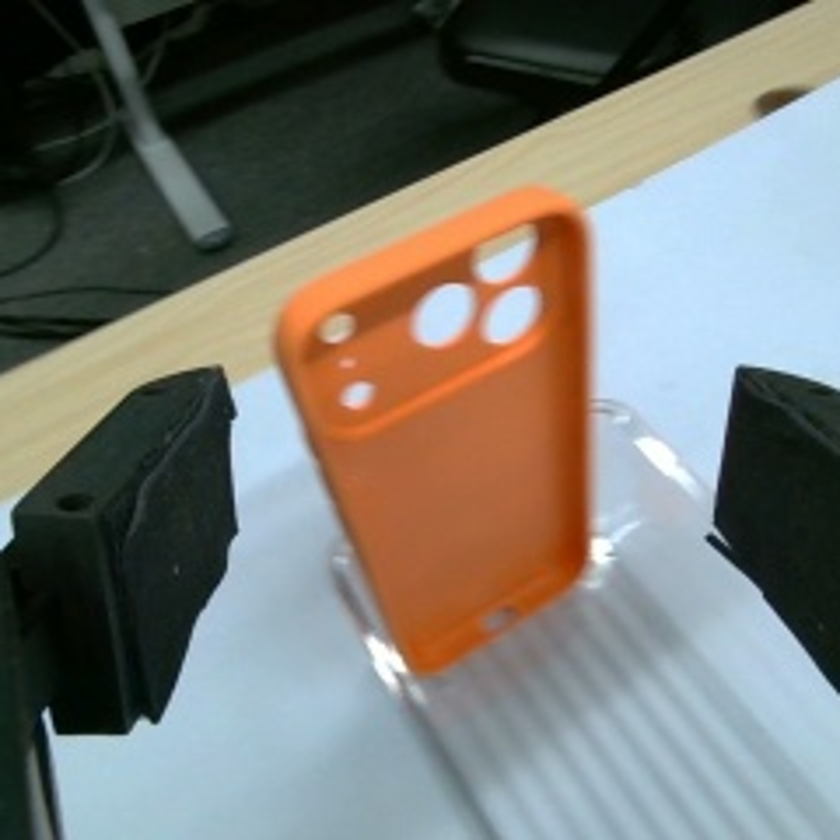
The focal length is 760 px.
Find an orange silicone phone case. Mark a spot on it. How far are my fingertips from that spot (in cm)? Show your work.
Where the fingertips would meet: at (499, 464), depth ~ 11.2 cm
Orange silicone phone case: at (439, 383), depth ~ 18.6 cm
Ahead = object depth - fingertip depth = 18.6 - 11.2 = 7.4 cm
Right of the fingertips ~ -0.8 cm
Down from the fingertips ~ -1.5 cm
Total distance = sqrt(ahead**2 + right**2 + down**2) = sqrt(7.4**2 + (-0.8)**2 + (-1.5)**2) = 7.6 cm
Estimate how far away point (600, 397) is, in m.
0.320
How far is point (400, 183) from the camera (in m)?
1.450
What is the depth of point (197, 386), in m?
0.097
